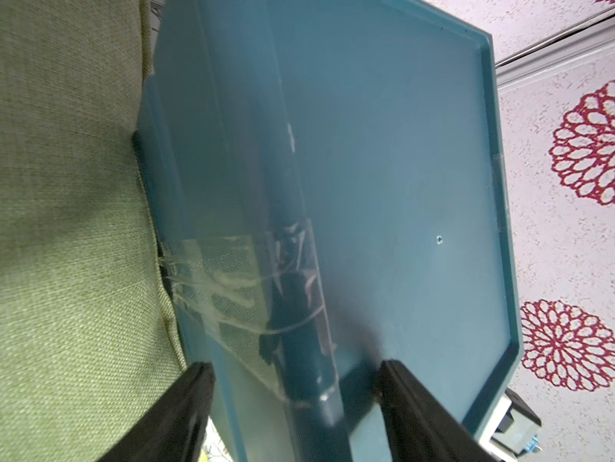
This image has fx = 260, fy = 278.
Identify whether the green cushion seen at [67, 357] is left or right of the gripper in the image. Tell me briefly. Looks like left.
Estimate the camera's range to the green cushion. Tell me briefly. 123 millimetres.
